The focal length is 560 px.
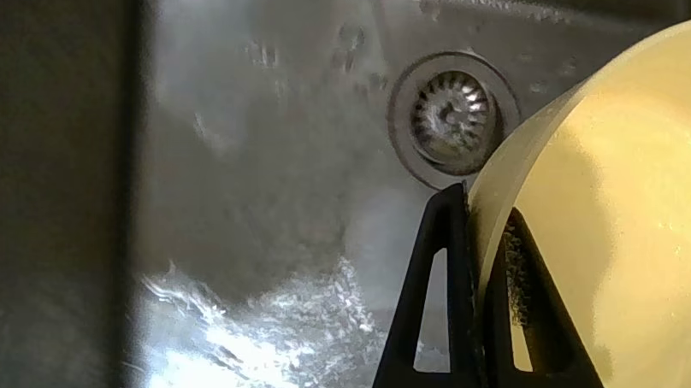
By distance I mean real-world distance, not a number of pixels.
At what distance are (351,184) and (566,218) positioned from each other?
244 mm

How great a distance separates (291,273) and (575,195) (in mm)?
252

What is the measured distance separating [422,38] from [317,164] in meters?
0.122

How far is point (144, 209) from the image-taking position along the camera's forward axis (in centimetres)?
36.4

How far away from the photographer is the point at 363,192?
0.394 meters

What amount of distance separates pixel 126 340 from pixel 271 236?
10.8 cm

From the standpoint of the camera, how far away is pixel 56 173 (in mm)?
247

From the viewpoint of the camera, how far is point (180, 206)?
0.368 m

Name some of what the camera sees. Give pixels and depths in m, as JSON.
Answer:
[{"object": "drain", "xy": [451, 114], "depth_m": 0.413}]

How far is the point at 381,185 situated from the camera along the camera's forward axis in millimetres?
397

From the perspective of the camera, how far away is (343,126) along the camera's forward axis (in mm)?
395

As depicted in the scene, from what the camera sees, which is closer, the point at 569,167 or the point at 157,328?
the point at 569,167

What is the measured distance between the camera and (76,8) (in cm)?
26.8

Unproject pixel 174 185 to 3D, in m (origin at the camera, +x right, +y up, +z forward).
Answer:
(-0.108, 0.004, 0.368)

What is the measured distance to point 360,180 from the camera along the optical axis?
0.394 meters

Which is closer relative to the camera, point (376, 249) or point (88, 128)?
point (88, 128)

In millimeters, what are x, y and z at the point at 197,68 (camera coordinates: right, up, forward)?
(-95, 81, 380)
